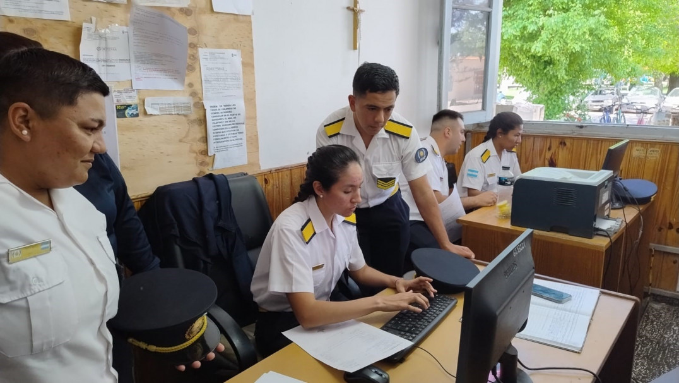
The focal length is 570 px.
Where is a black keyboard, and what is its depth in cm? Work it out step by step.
Pixel: (418, 323)
Edges: (383, 359), (451, 297)
Span in the image = √((451 - 383)² + (359 - 297)²) = 92 px
True span ≈ 23.1 cm
Depth = focal length × true span / span in the image = 570 × 23.1 / 92 = 143.1 cm
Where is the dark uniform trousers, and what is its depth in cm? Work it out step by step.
Pixel: (384, 234)
Edges: (384, 273), (387, 198)
Span in the image = √((387 - 384)² + (273 - 198)²) = 75 px
True span ≈ 28.0 cm
Depth = focal length × true span / span in the image = 570 × 28.0 / 75 = 212.8 cm
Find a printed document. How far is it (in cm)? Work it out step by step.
Pixel: (347, 344)
Edges: (283, 333), (411, 344)
Span in the image = √((411 - 283)² + (344 - 333)²) = 128 px
True span ≈ 30.3 cm
Depth = focal length × true span / span in the image = 570 × 30.3 / 128 = 134.9 cm
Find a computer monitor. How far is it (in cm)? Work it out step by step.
Pixel: (615, 167)
Edges: (614, 208), (618, 142)
Span in the image = √((618 - 614)² + (208 - 142)²) = 66 px
True span ≈ 27.8 cm
Depth = focal length × true span / span in the image = 570 × 27.8 / 66 = 240.1 cm
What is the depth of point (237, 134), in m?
2.140
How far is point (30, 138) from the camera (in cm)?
106.7
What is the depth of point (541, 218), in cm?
215.0
